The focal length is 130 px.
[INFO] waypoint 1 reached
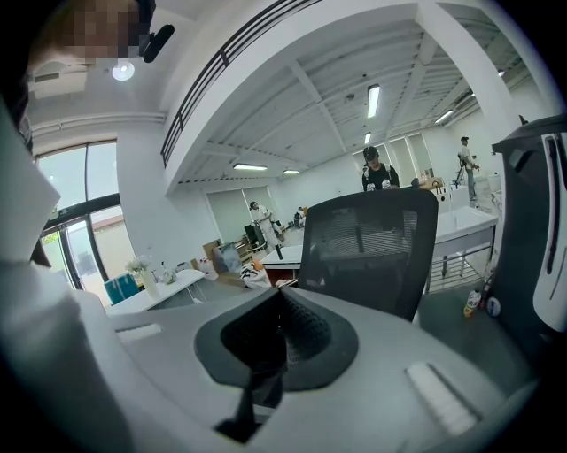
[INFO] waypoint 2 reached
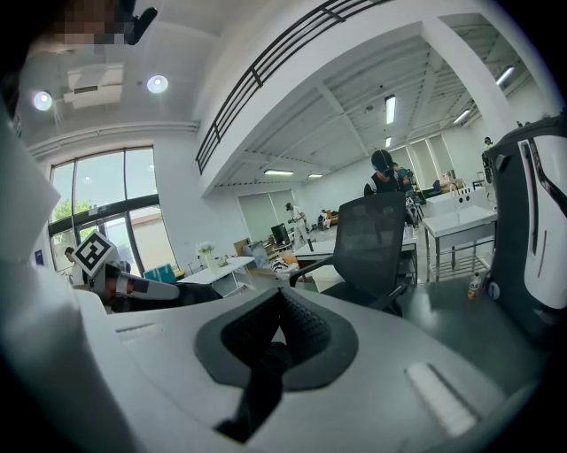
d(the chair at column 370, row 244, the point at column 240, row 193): 4.68 m
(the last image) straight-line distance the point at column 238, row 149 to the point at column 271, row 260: 3.46 m
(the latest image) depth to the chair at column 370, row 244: 0.55 m
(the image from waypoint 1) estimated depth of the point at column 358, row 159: 4.22 m
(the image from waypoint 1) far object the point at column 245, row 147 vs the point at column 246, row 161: The point at column 246, row 161
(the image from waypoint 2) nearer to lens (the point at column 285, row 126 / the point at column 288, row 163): The point at column 285, row 126
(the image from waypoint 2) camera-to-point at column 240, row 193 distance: 4.68 m
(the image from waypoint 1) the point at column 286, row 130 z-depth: 2.63 m
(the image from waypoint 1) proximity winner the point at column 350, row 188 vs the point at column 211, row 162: The point at column 211, row 162
